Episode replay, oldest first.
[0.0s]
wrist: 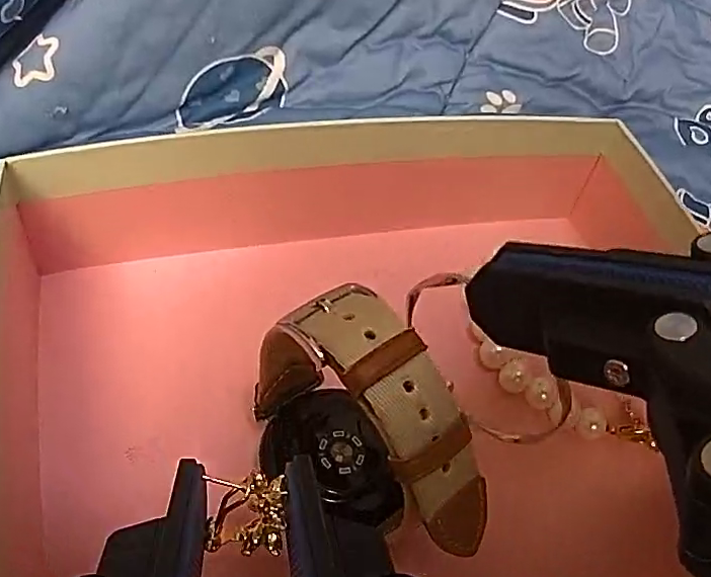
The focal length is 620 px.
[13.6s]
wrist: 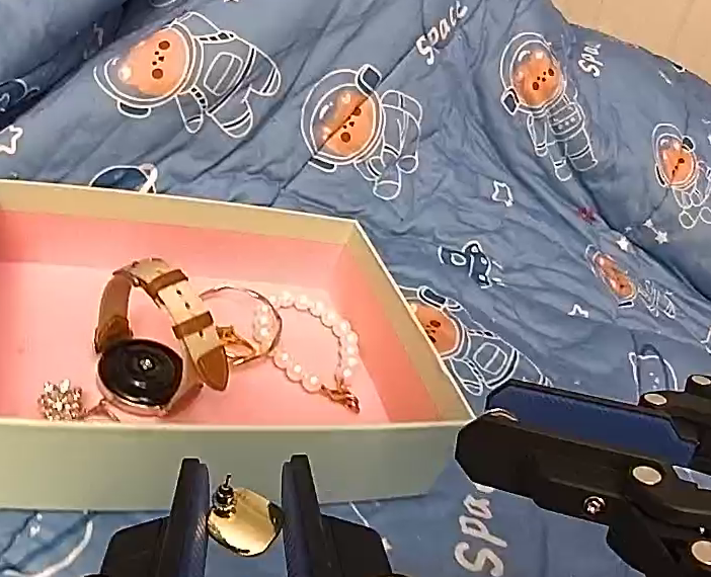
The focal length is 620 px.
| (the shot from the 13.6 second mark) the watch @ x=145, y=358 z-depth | 258 mm |
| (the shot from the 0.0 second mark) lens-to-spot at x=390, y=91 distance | 260 mm |
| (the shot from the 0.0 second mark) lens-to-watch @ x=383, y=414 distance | 109 mm |
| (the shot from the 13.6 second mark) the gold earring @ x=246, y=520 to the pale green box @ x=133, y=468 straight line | 67 mm |
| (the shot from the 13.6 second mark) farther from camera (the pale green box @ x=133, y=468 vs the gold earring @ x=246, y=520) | the pale green box |
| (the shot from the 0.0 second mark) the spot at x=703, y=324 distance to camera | 88 mm |
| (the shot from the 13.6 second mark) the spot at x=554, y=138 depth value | 543 mm |
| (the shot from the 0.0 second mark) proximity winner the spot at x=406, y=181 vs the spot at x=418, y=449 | the spot at x=418, y=449 |
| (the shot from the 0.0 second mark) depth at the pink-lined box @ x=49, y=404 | 153 mm |
